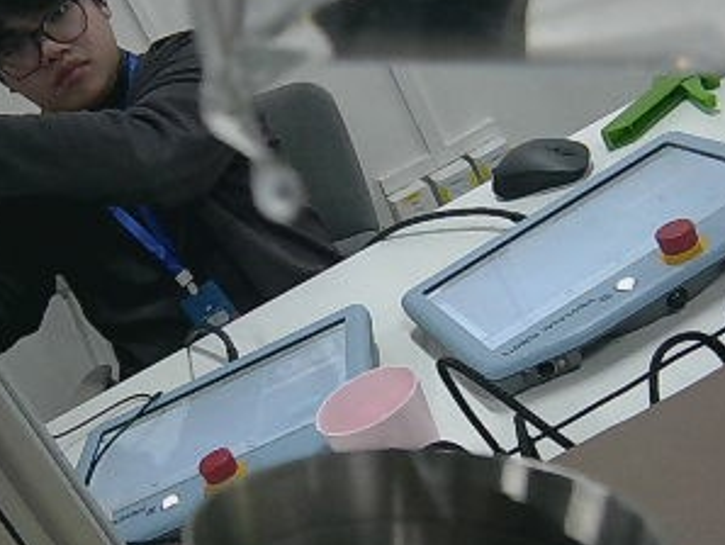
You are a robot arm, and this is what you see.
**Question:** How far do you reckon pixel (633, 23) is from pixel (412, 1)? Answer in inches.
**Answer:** 3.9 inches.

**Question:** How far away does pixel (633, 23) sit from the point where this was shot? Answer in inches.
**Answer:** 11.4 inches.

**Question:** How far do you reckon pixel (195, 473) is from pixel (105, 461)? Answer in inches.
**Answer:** 5.6 inches.

